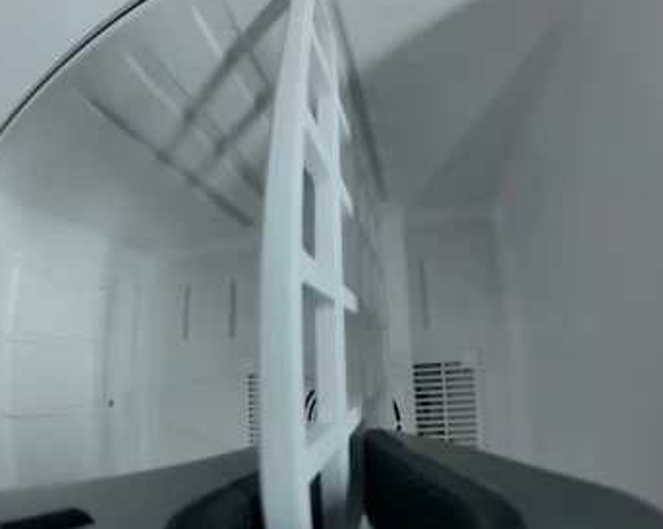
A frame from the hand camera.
I'd like the distance from the camera to the shelf @ (285,327).
a) 5.9 inches b) 3.6 inches c) 2.2 inches
c) 2.2 inches
Out of the spot at pixel (122,371) and the spot at pixel (524,443), which is closer in?
a) the spot at pixel (524,443) b) the spot at pixel (122,371)
a) the spot at pixel (524,443)
Tell me the distance between the shelf @ (285,327) and the spot at pixel (524,443).
a) 15.0 inches b) 8.7 inches
b) 8.7 inches
Give the depth of the spot at pixel (200,394) relative to the camera.
a) 9.0 inches b) 4.4 inches
a) 9.0 inches
Find the depth of the spot at pixel (461,222).
a) 1.0 inches b) 4.1 inches c) 8.4 inches d) 2.0 inches
c) 8.4 inches
What's the distance to the spot at pixel (115,361) from the camera position?
a) 2.2 inches b) 18.6 inches c) 9.1 inches d) 4.5 inches
c) 9.1 inches
Tell me the distance from the viewpoint to the spot at pixel (420,242).
a) 8.6 inches b) 17.7 inches c) 36.3 inches d) 74.7 inches
a) 8.6 inches
how far away is the spot at pixel (420,242) from the spot at pixel (115,361)
a) 23.5 inches b) 11.6 inches c) 5.7 inches
b) 11.6 inches
